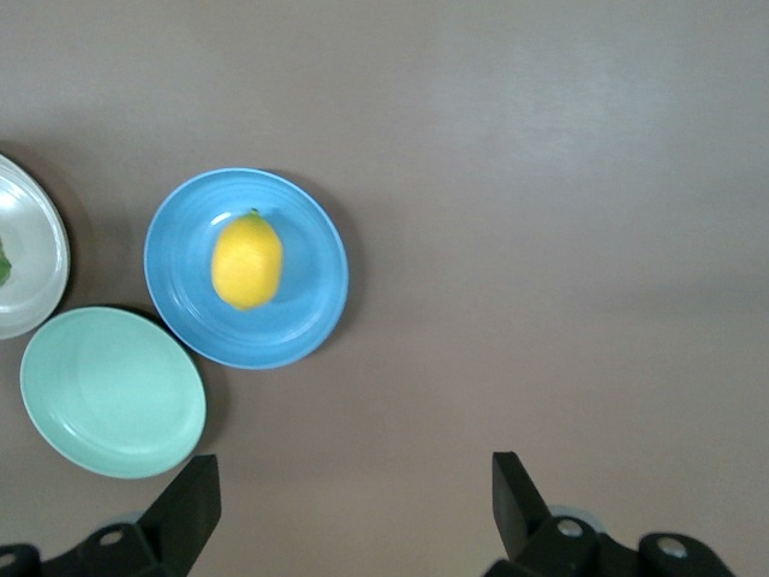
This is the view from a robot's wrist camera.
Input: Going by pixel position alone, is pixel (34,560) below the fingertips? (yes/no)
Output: Yes.
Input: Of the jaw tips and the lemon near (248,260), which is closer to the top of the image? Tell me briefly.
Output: The lemon near (248,260) is closer to the top edge than the jaw tips.
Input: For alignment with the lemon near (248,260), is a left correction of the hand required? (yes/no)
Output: yes
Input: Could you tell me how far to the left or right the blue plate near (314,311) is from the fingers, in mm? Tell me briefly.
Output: 58 mm left, roughly.
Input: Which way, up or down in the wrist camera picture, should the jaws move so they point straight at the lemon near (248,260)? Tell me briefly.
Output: Up, as the camera sees it.
